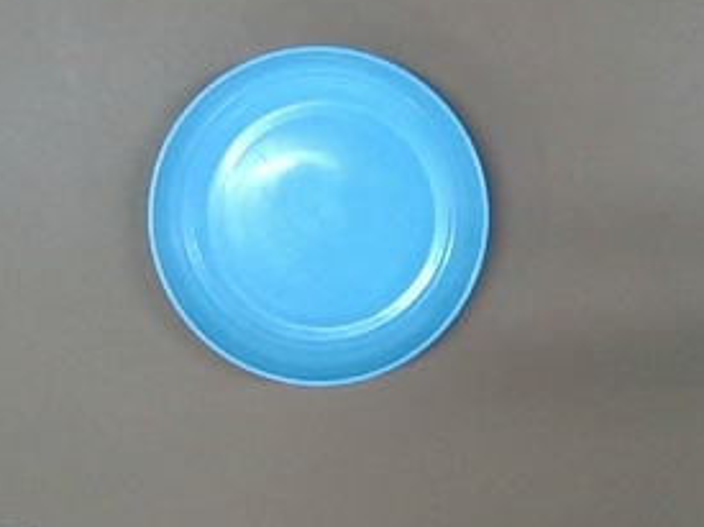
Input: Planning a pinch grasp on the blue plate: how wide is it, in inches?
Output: 7.8 inches
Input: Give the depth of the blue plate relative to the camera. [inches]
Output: 23.7 inches
